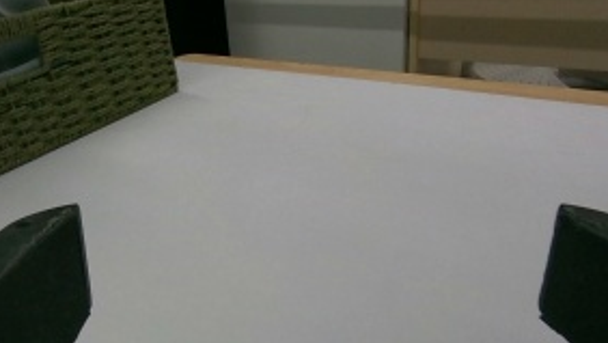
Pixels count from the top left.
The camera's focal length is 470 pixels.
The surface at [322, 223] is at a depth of 0.286 m.
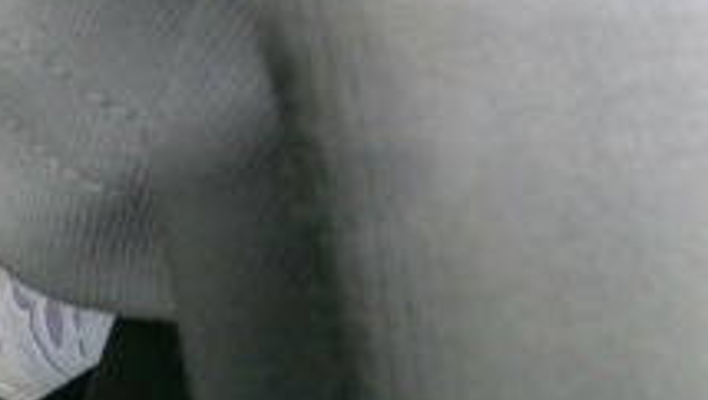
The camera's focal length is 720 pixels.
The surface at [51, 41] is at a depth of 0.076 m.
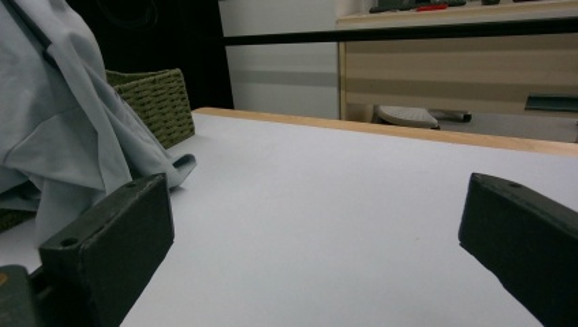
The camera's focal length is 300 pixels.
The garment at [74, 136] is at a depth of 0.294 m.
